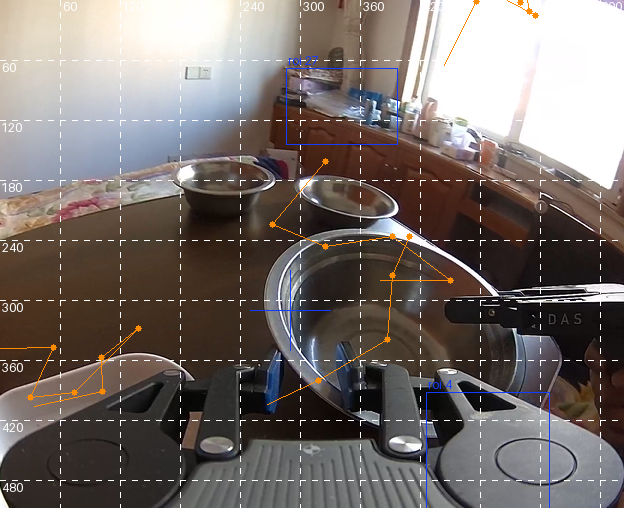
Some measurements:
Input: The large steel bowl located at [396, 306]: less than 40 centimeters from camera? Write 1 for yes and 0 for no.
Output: 1
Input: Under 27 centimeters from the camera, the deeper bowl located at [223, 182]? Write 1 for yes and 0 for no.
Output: 0
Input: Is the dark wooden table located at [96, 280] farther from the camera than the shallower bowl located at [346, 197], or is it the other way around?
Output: The shallower bowl
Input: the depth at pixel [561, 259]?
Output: 54.6 centimeters
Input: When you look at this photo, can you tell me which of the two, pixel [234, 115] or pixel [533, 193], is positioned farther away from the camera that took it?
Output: Pixel [234, 115]
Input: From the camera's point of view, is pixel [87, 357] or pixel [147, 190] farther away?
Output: Pixel [147, 190]
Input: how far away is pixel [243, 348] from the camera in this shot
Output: 21.7 centimeters
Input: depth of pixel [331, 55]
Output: 204.3 centimeters
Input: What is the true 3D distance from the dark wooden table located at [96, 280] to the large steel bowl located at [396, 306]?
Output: 25.8 centimeters
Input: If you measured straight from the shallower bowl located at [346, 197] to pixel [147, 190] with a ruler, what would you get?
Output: 90.2 centimeters
